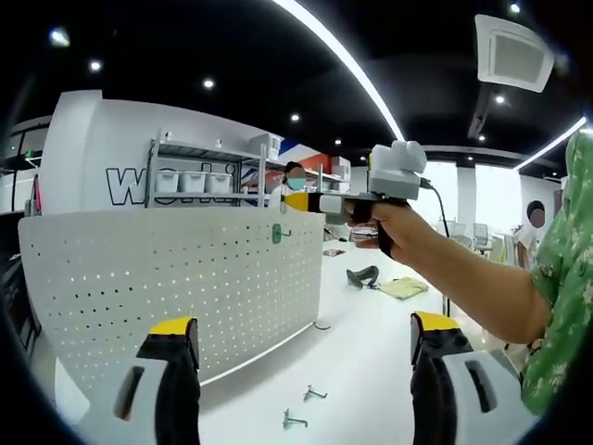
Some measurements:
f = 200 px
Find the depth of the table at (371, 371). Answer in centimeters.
That's 35.6 cm.
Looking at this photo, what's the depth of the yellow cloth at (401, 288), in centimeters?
Close to 82.0 cm.
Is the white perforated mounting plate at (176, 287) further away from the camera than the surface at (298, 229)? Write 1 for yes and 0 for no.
0
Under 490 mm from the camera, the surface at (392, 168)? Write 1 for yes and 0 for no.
1
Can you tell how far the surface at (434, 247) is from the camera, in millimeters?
The depth is 188 mm.
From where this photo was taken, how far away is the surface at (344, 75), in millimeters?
Around 2108 mm.
